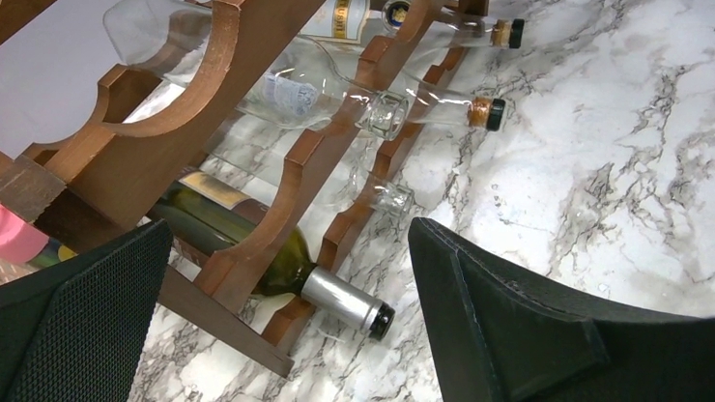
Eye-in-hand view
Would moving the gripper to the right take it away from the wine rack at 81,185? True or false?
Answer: true
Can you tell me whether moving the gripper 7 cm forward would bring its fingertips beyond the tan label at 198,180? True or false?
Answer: false
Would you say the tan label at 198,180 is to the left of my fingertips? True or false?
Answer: true
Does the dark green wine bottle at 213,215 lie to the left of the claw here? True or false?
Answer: true
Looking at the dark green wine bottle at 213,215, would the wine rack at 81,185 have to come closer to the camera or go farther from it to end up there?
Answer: farther
